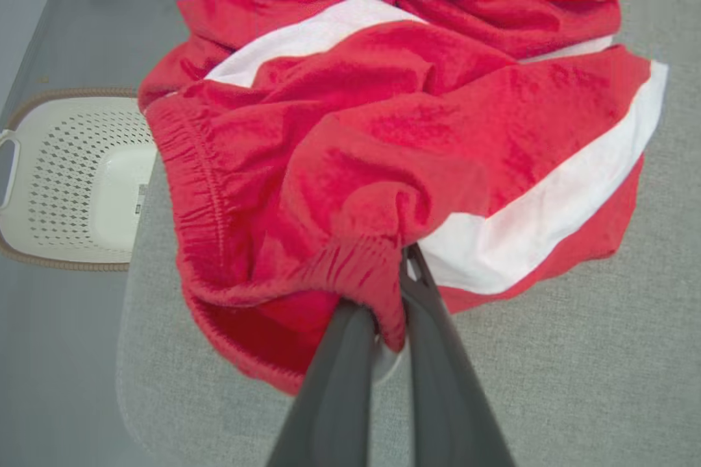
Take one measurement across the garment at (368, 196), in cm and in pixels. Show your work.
Actual size ~ 26.8 cm
Opposite edges: (171, 196), (635, 196)
Size in pixels = 635 - 171 = 464 px
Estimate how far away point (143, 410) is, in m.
0.202
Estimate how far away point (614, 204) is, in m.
0.189
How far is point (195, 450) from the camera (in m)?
0.195
